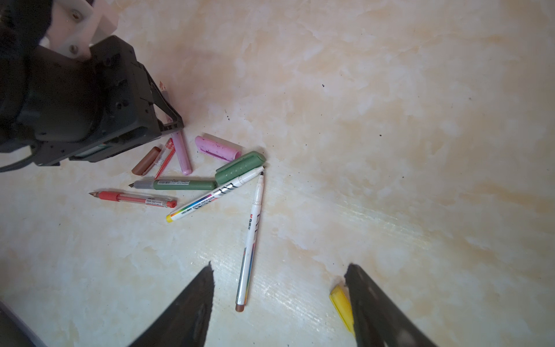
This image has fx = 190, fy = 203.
Query: distance left right from fingers to the brown-ended white pen at (251,240)?
Result: 28 mm to the left
Query: distance left right from fingers to the yellow cap at (340,303)?
Result: 55 mm to the right
Query: From the tips of the fingers, how far forward along the approach axis is the brown-ended white pen at (251,240)?
Result: 85 mm
Query: How far is it, along the gripper's heading, from the fingertips to the yellow cap at (340,303)?
Result: 40 mm
